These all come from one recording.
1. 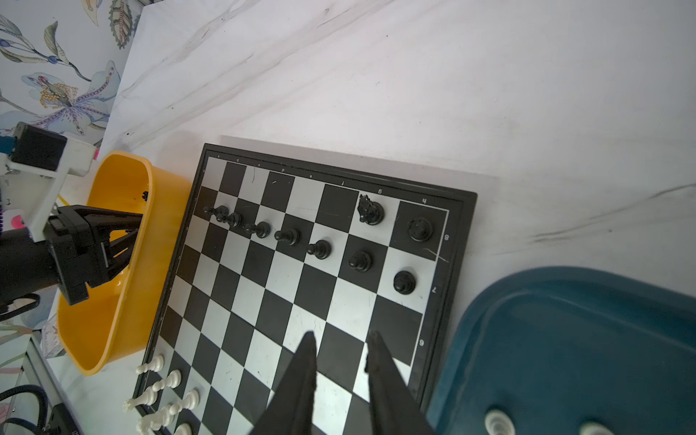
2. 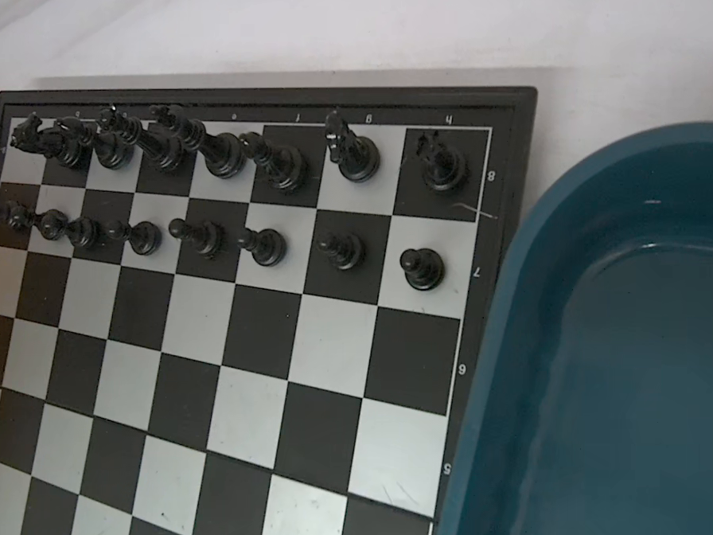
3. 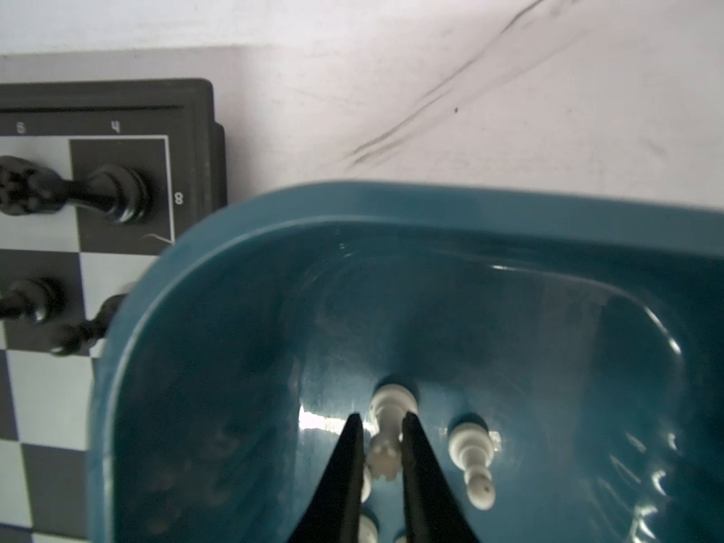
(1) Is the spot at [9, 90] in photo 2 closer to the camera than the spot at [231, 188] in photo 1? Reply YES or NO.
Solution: NO.
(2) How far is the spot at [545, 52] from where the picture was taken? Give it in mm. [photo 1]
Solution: 181
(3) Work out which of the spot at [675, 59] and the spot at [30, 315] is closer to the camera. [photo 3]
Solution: spot at [675, 59]
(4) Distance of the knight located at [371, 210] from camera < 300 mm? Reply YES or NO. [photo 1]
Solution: YES.
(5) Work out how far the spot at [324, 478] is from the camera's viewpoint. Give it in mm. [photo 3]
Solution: 70
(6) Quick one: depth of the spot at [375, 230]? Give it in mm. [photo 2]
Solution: 224
